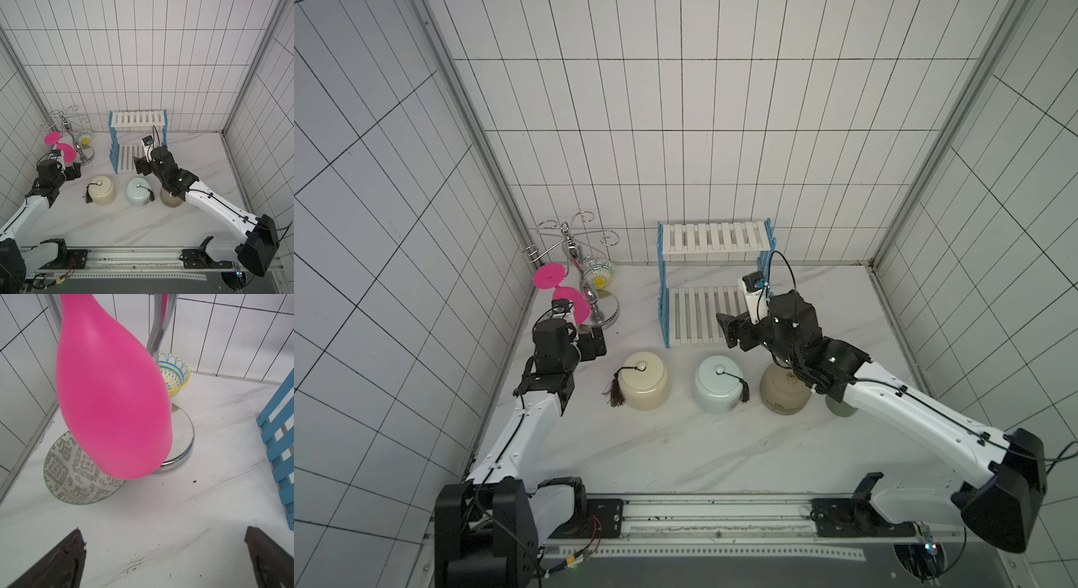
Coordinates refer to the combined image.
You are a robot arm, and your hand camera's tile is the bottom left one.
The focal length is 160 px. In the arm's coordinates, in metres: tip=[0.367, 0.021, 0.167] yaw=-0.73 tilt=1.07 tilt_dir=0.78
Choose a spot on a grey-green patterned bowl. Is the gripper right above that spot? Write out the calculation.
Grey-green patterned bowl: pixel (71, 472)
Spot straight below the gripper: (151, 550)
Error right in the image ≈ -0.122 m
Error up in the image ≈ 0.091 m
Image right, in the arm's axes = (cos(yaw), sin(yaw)) = (cos(-0.73), sin(-0.73)) = (0.745, -0.667)
Image up, in the arm's axes = (-sin(yaw), cos(yaw)) = (0.667, 0.745)
Move = error right × image right + error up × image up = -0.122 × (0.745, -0.667) + 0.091 × (0.667, 0.745) = (-0.030, 0.149) m
Target = tip + move = (0.367, 0.021) + (-0.030, 0.149) = (0.337, 0.170) m
Length of the move = √((-0.030)² + 0.149²) = 0.152 m
Lined up (within 0.02 m)? 0.152 ≥ 0.02, so no
